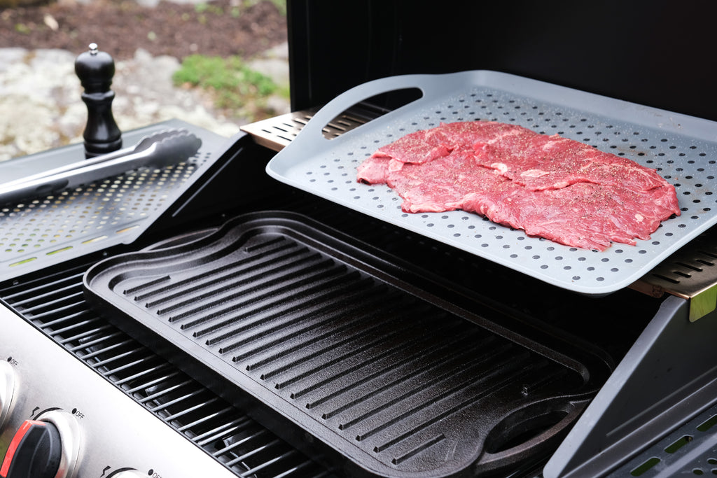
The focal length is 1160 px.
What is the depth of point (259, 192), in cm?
143.2
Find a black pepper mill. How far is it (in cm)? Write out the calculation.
Location: (97, 101)
Edges: (92, 43), (103, 153)
Size in pixels = sqrt((103 - 92)^2 + (153 - 43)^2) = 111 px
Actual size ≈ 14.4 cm
Distance from the camera = focal length * actual size / size in pixels = 1160 * 14.4 / 111 = 150.5 cm
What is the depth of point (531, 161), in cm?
124.3
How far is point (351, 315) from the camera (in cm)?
121.3
